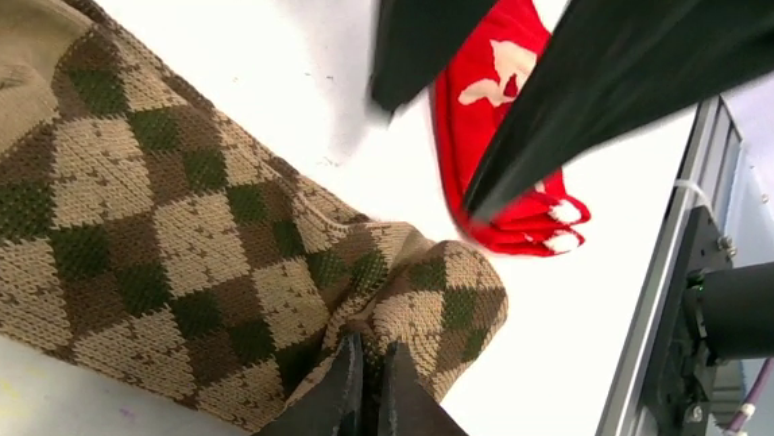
Which is horizontally closer to the image's right edge, the brown-and-tan argyle sock at (150, 249) or the red sock at (488, 70)? The red sock.
If this photo were cropped to just its right half, would most of the brown-and-tan argyle sock at (150, 249) survive the crop? No.
